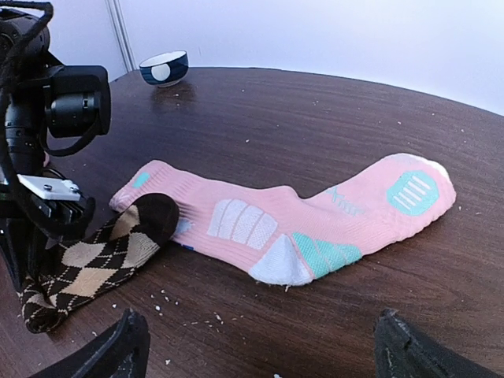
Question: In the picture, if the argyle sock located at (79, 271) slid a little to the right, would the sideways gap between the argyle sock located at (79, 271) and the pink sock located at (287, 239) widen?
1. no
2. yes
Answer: 1. no

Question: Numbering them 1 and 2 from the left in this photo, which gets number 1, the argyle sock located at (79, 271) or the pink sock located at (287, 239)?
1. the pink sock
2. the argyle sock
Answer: 2. the argyle sock

